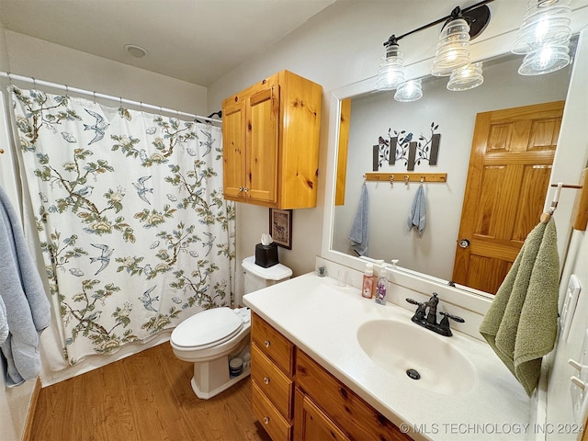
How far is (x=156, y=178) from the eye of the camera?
70.7 inches

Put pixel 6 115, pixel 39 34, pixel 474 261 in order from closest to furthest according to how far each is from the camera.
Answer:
pixel 474 261, pixel 6 115, pixel 39 34

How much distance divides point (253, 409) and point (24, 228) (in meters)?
1.70

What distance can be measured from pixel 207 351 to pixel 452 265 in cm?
141

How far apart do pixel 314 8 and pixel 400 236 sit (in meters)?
1.37

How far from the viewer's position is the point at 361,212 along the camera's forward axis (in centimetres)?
134

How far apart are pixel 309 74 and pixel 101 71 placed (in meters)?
1.81

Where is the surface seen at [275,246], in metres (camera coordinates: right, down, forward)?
(-0.14, 0.19, 1.70)

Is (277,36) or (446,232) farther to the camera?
(277,36)

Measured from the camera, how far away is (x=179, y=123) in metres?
1.83

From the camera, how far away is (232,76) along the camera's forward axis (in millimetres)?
2068

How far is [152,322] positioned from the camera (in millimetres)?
1914

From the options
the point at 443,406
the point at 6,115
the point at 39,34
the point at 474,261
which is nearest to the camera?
the point at 443,406

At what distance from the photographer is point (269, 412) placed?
112cm

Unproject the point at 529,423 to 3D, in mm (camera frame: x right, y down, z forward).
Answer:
(592, 509, 581)

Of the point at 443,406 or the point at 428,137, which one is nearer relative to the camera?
the point at 443,406

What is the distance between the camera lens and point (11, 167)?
1.31 meters

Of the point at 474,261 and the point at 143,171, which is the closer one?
the point at 474,261

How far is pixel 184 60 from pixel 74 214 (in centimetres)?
146

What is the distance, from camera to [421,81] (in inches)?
40.9

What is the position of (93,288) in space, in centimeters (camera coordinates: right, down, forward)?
(-141, 48, 163)

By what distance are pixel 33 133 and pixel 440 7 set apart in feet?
7.13

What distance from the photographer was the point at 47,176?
140 cm
